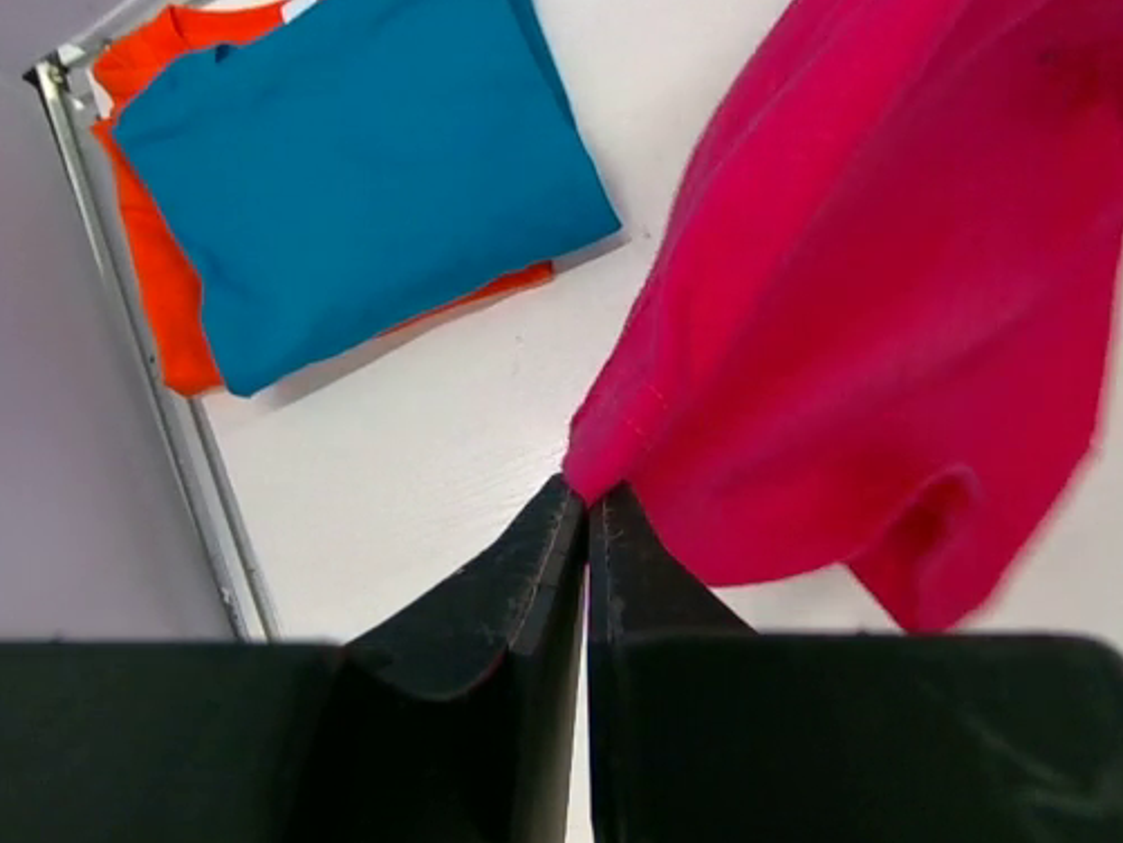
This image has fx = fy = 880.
If the folded blue t-shirt at (366, 175) stays put, which way does the orange t-shirt at (151, 288) go to reach it, right or left?
right
Quick one: the folded blue t-shirt at (366, 175) narrower than 47 cm?
yep
